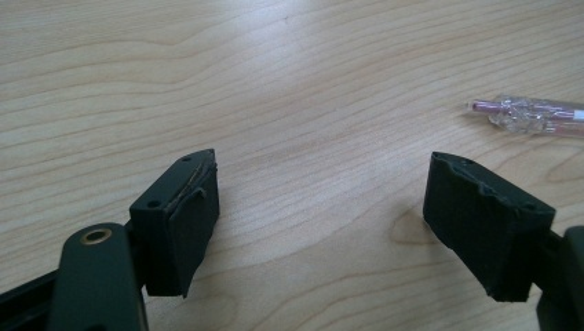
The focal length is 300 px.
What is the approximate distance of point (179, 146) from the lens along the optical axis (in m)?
0.12

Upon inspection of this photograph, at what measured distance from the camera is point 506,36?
0.15 metres

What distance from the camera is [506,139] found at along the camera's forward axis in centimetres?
12.1

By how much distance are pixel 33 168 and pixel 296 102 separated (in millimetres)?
103

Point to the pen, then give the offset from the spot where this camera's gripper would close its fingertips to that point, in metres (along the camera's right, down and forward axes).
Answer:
(530, 112), offset (0.093, -0.025, 0.016)

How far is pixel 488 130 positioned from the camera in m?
0.12

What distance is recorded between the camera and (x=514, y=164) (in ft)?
0.38

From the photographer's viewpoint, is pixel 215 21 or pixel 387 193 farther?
pixel 215 21

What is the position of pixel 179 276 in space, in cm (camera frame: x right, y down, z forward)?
(-2.5, 2.5, 6.6)

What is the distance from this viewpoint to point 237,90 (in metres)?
0.13

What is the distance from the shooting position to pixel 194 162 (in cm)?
8.2

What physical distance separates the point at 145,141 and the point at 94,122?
24mm

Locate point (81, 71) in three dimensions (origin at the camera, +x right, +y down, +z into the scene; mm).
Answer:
(-94, -42, 133)

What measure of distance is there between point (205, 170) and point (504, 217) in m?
0.07

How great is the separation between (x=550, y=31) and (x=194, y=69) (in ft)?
0.59

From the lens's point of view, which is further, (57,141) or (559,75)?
(559,75)

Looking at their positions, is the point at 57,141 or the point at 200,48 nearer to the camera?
the point at 57,141

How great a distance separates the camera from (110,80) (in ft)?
0.43
